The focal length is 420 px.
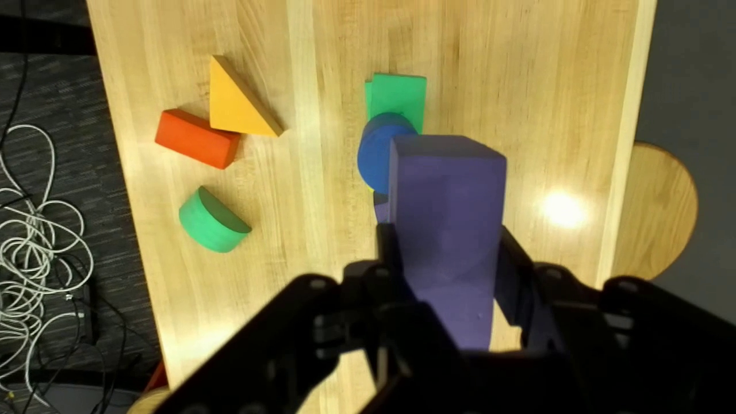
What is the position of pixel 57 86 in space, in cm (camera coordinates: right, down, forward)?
(-90.1, -35.1, 122.6)

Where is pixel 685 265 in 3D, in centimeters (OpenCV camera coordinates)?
(110.3, 20.3, 146.9)

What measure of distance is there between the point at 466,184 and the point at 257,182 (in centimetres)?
39.1

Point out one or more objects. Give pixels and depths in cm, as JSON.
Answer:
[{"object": "yellow-orange triangle", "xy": [235, 103], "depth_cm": 43.8}, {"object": "green half-round", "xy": [210, 225], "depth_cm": 47.5}, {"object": "red block", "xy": [196, 137], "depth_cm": 44.5}, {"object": "purple block", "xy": [452, 200], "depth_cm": 15.1}]

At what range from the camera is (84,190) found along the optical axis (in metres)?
1.33

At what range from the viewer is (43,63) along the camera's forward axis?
3.951ft

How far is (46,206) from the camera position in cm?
133.8

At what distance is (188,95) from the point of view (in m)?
0.47

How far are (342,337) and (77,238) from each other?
5.139 feet

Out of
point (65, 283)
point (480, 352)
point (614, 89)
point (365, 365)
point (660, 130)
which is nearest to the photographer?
point (480, 352)

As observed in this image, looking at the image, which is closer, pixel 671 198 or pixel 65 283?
pixel 671 198

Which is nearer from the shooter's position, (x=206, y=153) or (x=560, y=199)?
(x=206, y=153)

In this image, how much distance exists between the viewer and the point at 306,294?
113 millimetres

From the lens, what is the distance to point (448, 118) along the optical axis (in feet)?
1.60

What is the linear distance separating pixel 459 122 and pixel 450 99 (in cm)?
2.9

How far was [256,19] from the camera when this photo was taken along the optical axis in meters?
0.45

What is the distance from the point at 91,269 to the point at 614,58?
156.1 cm

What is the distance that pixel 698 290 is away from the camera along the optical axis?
58.88 inches
